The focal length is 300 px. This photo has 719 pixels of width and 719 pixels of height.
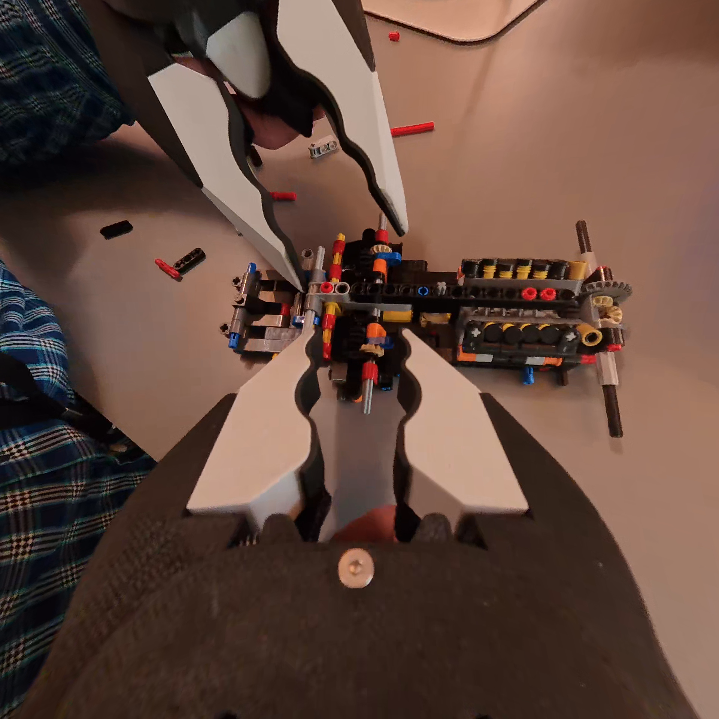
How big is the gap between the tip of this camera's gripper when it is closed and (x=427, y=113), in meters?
0.22

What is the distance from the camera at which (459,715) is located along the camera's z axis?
36 millimetres

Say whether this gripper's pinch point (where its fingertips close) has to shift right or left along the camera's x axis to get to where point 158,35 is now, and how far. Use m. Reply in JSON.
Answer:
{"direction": "left", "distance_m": 0.079}

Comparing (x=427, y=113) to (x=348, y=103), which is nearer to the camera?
(x=348, y=103)

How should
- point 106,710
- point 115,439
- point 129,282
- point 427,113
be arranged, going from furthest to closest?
point 427,113
point 129,282
point 115,439
point 106,710

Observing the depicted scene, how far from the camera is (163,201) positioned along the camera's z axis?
0.812ft

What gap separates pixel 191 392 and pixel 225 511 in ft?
0.46

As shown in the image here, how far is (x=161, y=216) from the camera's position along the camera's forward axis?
0.24 meters

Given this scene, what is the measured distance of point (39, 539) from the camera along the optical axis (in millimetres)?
129

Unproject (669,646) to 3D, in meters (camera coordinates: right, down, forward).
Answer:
(0.118, 0.109, 0.115)

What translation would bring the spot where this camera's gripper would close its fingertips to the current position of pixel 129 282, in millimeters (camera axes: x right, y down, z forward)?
(-168, -41, 67)

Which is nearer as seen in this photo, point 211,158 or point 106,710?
point 106,710

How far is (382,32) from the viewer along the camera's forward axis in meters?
0.30

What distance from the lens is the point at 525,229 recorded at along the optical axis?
19.5cm

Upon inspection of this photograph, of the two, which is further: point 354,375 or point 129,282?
point 129,282

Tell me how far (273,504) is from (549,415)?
0.14m

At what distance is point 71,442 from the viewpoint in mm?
152

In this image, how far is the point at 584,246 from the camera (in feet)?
0.56

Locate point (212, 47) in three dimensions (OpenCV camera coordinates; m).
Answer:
(-0.064, -0.135, 0.131)

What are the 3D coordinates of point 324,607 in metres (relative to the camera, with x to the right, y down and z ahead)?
(-0.005, 0.037, 0.045)

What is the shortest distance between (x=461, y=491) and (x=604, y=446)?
0.12 m

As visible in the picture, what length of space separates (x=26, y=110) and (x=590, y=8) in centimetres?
47.3

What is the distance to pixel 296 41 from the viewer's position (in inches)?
4.70

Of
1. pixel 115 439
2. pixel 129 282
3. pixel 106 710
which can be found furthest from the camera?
pixel 129 282

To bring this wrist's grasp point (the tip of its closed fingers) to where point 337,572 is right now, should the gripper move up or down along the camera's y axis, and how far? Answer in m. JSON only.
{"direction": "down", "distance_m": 0.049}

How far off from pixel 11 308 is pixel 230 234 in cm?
13.4

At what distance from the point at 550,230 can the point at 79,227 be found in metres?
0.36
